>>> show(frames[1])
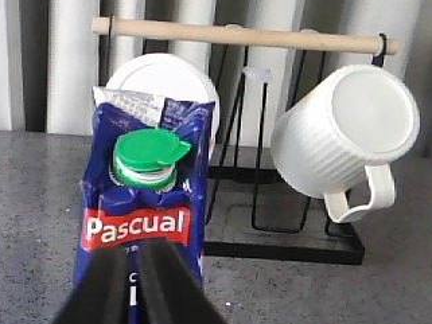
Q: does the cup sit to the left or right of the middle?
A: right
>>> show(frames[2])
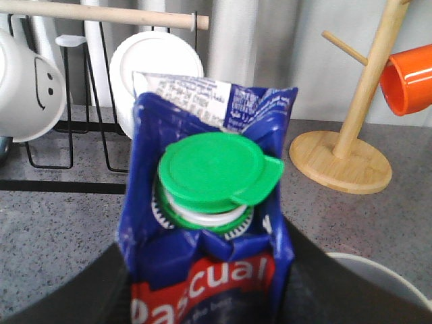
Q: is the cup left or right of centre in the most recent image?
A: right
